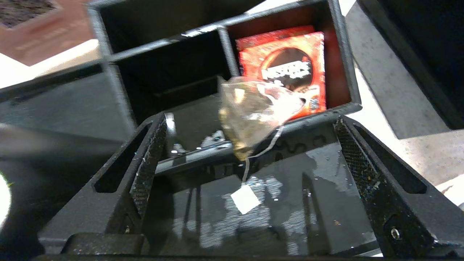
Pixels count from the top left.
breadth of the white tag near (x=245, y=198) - 0.02 metres.
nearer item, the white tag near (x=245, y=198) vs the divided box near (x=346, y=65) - The divided box.
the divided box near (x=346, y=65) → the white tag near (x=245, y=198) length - 0.14 metres.
